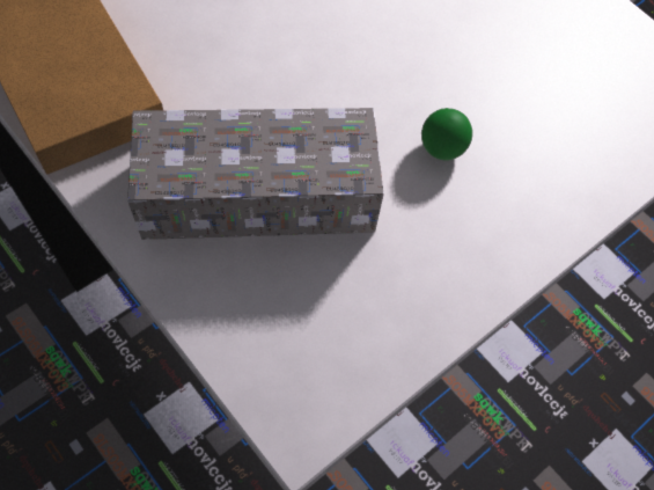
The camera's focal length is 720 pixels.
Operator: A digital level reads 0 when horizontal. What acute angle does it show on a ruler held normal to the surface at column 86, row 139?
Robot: 1°
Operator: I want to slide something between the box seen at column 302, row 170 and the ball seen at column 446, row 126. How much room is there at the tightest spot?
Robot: 60 millimetres
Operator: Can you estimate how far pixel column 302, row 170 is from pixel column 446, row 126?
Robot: 178 millimetres
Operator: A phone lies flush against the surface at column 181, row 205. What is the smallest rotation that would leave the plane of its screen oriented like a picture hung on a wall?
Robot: 0°
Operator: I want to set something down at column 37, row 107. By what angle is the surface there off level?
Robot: 0°
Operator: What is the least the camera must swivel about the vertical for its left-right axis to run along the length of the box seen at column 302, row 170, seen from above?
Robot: 4°
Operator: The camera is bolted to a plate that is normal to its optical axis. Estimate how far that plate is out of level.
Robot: 29°
